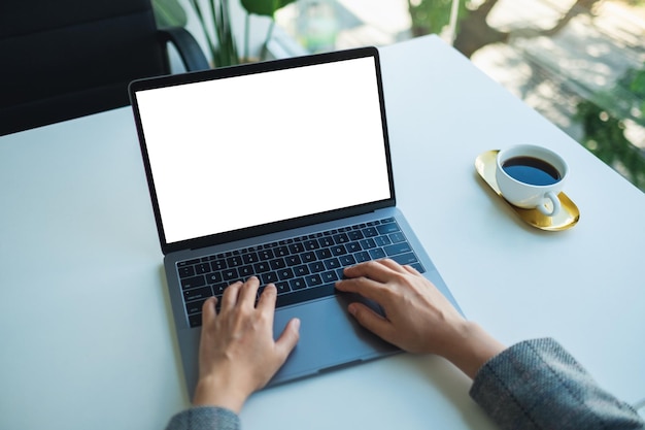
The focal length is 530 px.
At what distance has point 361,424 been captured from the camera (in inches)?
23.0

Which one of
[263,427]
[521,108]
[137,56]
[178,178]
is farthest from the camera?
[137,56]

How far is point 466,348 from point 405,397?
9cm

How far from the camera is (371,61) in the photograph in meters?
0.78

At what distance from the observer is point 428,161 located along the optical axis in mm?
945

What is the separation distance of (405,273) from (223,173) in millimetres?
290

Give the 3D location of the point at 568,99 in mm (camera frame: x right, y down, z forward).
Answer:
(741, -348, 1593)

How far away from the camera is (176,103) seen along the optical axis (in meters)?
0.72

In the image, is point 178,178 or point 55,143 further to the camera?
point 55,143

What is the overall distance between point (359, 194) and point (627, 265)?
406mm

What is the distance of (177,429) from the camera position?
55cm

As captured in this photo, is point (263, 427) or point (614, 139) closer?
point (263, 427)

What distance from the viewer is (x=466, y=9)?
1805 mm

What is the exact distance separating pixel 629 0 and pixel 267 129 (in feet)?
3.42

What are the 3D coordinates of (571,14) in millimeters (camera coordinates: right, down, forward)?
(691, -555, 1466)

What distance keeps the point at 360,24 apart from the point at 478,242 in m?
1.62

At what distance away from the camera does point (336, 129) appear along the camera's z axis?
786mm

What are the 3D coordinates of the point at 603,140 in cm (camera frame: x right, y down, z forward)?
(79, -21, 149)

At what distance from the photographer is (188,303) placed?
691mm

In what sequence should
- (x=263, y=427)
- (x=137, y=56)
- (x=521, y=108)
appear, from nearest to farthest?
(x=263, y=427) → (x=521, y=108) → (x=137, y=56)

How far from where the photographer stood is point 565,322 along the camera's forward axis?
0.70m

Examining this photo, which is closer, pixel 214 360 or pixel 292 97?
pixel 214 360

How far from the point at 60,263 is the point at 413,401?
0.52 meters
